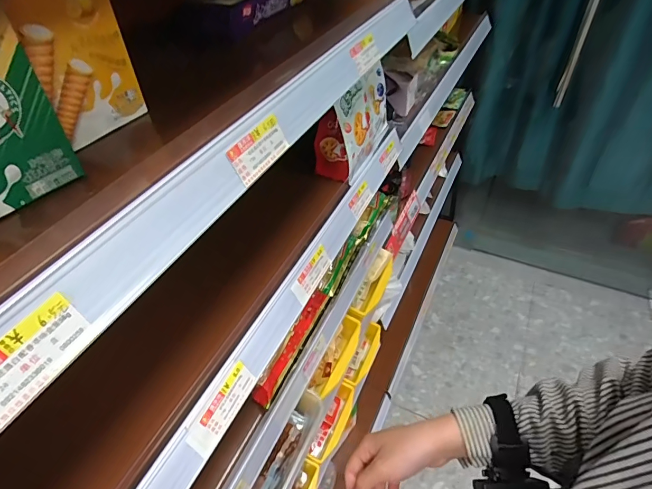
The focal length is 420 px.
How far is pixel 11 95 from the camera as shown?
0.220 metres

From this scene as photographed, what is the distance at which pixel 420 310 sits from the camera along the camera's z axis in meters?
1.685

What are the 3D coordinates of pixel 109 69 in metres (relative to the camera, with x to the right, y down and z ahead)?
(-0.154, -0.124, 0.295)

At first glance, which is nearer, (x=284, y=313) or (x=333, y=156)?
(x=284, y=313)

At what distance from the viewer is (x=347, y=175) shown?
0.590m

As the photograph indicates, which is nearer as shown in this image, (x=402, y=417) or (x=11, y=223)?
(x=11, y=223)

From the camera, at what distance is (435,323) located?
1.662 m

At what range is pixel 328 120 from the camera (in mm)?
552

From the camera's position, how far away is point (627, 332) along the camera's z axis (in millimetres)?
1582

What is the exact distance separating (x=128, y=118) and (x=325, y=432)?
0.759m

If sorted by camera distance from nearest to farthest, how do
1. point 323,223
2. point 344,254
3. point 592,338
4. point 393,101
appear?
point 323,223 → point 344,254 → point 393,101 → point 592,338

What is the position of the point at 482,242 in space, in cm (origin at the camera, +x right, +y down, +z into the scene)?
(72.1, -0.9, 191.8)

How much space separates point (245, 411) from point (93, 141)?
1.224ft

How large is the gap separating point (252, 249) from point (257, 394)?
28.2 cm

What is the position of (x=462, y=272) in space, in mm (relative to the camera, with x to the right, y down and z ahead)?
(604, 123, 1849)

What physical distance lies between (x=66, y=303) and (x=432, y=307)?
162.1 cm

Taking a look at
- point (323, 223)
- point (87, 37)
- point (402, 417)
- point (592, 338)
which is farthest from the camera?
point (592, 338)

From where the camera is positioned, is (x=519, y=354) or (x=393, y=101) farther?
(x=519, y=354)

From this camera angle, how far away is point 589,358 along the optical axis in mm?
1559

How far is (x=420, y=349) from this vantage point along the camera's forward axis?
1582 mm

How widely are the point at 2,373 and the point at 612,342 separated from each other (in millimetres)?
1878

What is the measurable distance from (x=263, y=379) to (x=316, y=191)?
29.1 cm

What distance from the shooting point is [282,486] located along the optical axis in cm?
62.2
